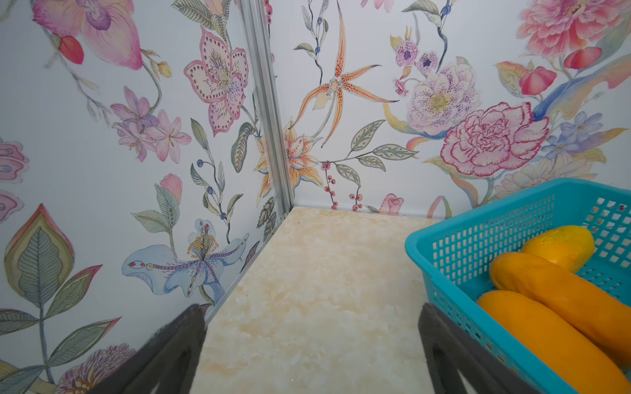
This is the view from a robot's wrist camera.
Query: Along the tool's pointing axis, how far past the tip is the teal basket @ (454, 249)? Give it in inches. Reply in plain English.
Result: The forward distance from the fingertips along the gripper's pointing direction to the teal basket is 6.8 in.
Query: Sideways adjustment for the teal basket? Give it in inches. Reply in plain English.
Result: The left/right displacement of the teal basket relative to the tool tip is 7.7 in to the right.
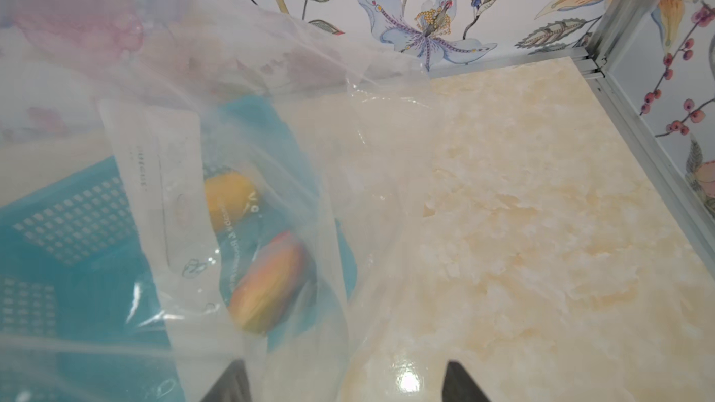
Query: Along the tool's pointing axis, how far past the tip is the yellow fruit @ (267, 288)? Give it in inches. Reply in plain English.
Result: The forward distance from the fingertips along the gripper's pointing direction to the yellow fruit @ (267, 288) is 8.1 in.
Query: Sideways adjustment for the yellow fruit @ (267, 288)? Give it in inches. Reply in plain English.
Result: The left/right displacement of the yellow fruit @ (267, 288) relative to the tool tip is 3.5 in to the left.
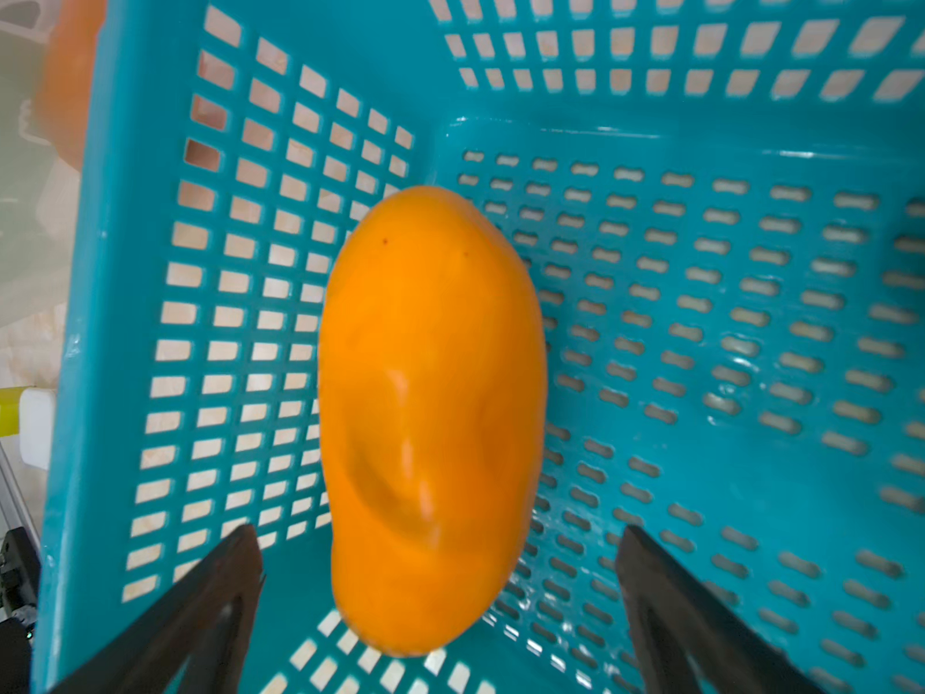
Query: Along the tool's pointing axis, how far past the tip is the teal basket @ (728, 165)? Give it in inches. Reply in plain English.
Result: The forward distance from the fingertips along the gripper's pointing direction to the teal basket is 2.5 in.
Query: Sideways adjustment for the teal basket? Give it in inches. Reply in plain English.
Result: The left/right displacement of the teal basket relative to the tool tip is 3.4 in to the right.
